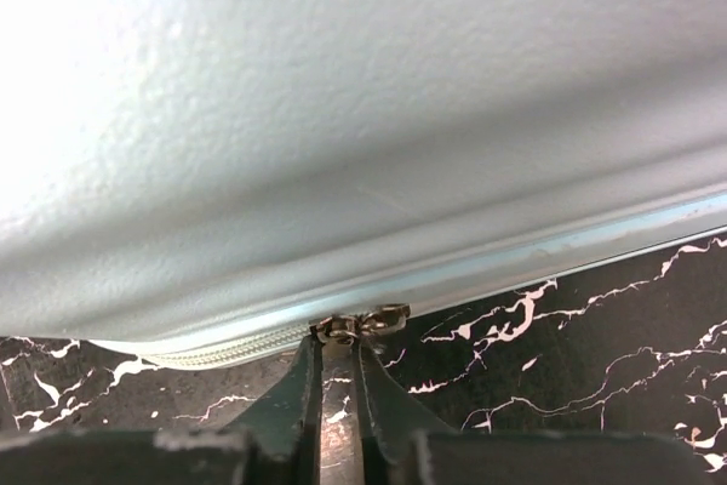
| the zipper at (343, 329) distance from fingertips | 0.008 m. |
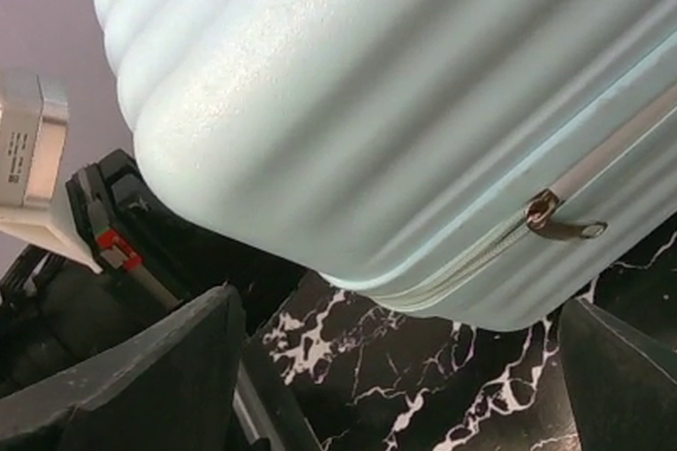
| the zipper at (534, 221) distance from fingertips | 0.106 m. |
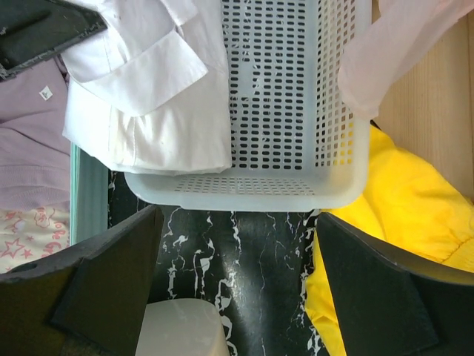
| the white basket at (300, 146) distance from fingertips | 0.296 m. |
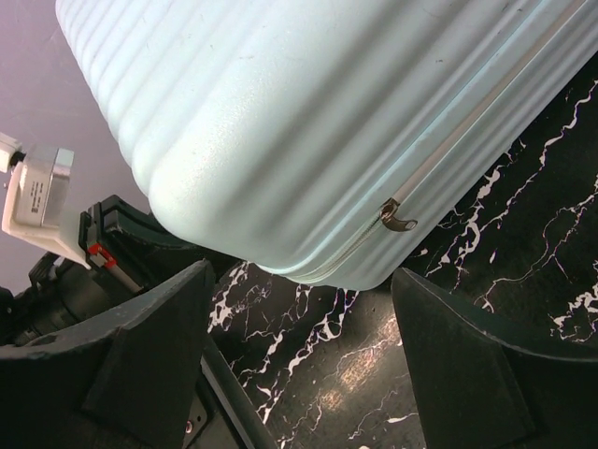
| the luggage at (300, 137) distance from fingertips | 0.074 m. |
